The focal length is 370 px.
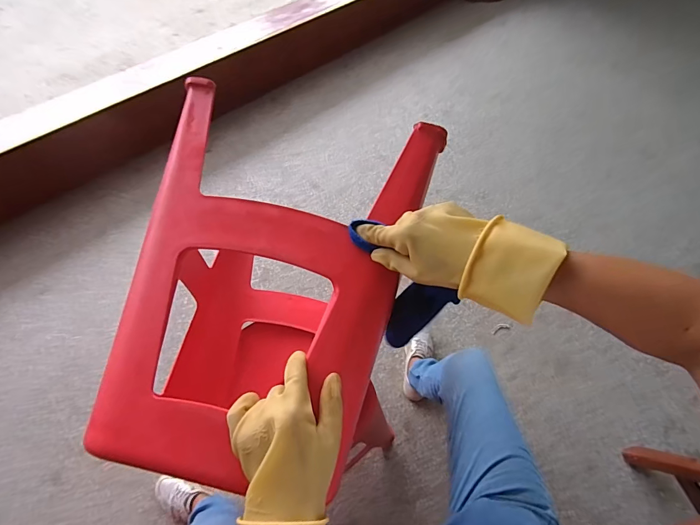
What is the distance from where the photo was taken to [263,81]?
1.89m

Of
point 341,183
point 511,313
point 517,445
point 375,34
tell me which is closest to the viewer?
point 511,313

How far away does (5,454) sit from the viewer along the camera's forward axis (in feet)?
3.60

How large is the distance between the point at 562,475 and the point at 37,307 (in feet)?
6.08

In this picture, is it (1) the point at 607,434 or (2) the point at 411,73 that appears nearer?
(1) the point at 607,434

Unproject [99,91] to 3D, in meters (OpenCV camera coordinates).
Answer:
(-1.109, -0.754, 1.620)

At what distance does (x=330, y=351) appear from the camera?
1.306 ft

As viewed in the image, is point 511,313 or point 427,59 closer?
point 511,313

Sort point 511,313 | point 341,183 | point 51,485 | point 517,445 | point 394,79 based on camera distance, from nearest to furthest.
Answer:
point 511,313, point 517,445, point 51,485, point 341,183, point 394,79

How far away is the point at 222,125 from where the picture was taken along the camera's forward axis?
5.729ft

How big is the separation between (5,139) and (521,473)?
219.2 centimetres

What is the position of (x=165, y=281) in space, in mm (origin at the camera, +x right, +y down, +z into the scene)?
(-208, 21, 414)

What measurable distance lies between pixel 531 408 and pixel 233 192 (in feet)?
4.63

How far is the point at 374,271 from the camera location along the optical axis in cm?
44.1

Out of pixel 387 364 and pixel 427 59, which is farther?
pixel 427 59

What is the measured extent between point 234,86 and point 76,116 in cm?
70.5

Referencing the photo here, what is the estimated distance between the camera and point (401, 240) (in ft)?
1.21

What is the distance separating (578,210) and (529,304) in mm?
1528

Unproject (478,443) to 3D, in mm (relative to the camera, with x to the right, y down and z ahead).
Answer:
(226, 316, 642)

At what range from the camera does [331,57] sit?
219.5cm

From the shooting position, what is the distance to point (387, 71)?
2.08 meters

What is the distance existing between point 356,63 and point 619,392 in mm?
2057

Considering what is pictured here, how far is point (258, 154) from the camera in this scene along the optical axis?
1.70 meters
